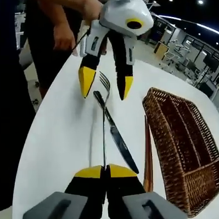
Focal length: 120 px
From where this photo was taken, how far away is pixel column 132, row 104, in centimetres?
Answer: In camera coordinates, pixel column 132, row 104 has a depth of 32.9 centimetres.
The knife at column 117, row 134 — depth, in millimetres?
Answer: The knife at column 117, row 134 lies at roughly 239 millimetres from the camera.
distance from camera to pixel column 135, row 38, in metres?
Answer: Along the camera's viewing axis, pixel column 135, row 38 is 0.190 metres out.
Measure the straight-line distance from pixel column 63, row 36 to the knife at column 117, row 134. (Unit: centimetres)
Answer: In the real scene, pixel column 63, row 36 and the knife at column 117, row 134 are separated by 42.4 centimetres, point to point.
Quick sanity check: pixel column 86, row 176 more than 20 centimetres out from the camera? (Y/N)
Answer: N
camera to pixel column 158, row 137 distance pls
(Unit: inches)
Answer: The camera sees pixel column 158, row 137 at a depth of 9.8 inches.
